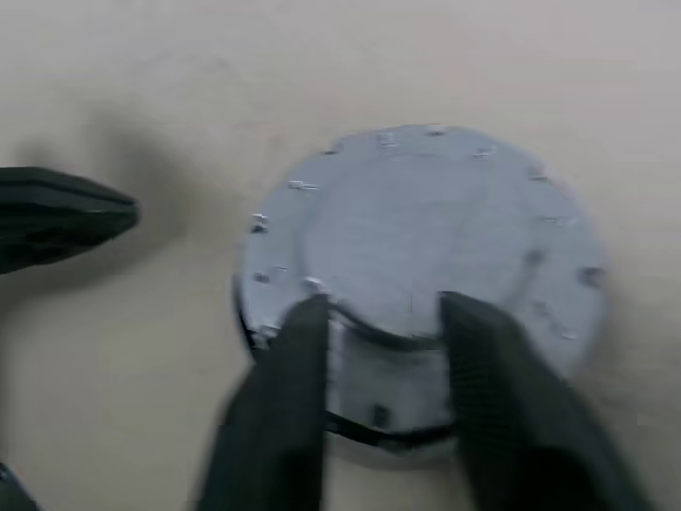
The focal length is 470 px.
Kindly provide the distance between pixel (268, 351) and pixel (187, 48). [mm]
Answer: 203
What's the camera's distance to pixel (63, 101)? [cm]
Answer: 21.3
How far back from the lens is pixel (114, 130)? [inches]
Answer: 7.9
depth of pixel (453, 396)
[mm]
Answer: 92
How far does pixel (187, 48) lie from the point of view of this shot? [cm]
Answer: 23.1
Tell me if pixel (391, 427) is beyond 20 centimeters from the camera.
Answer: no
